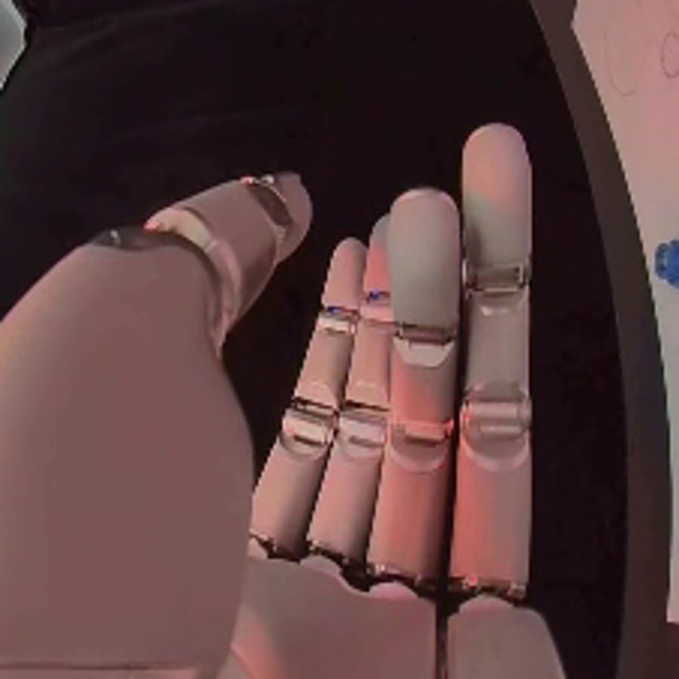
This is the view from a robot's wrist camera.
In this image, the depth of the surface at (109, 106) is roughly 914 millimetres.
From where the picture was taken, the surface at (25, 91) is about 1038 millimetres away.
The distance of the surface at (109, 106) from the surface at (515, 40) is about 1030 millimetres.
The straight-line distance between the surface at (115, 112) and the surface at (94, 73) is 228 millimetres.
